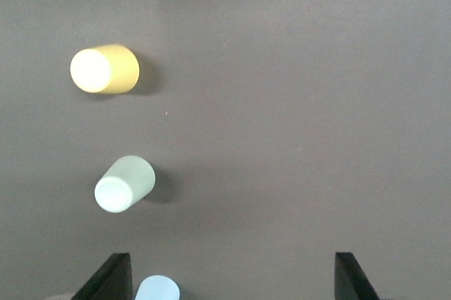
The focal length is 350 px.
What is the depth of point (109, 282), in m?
0.129
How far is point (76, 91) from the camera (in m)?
0.550
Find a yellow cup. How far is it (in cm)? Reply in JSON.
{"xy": [106, 69], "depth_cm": 46.3}
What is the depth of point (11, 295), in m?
0.641
